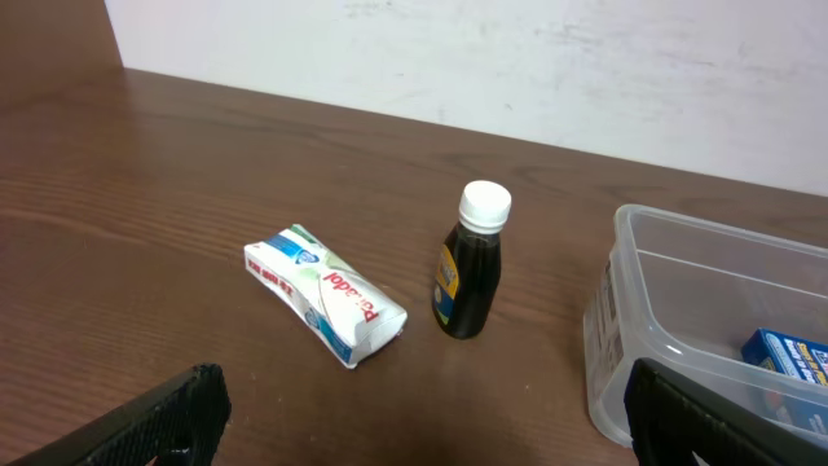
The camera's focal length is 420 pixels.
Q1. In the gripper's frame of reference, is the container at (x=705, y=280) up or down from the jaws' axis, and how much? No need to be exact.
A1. 9 cm down

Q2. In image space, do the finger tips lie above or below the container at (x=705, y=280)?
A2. below

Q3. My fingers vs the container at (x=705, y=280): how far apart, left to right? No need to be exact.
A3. 21 cm right

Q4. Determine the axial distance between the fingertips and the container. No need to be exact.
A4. 18 cm

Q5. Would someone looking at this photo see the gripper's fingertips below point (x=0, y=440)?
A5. no

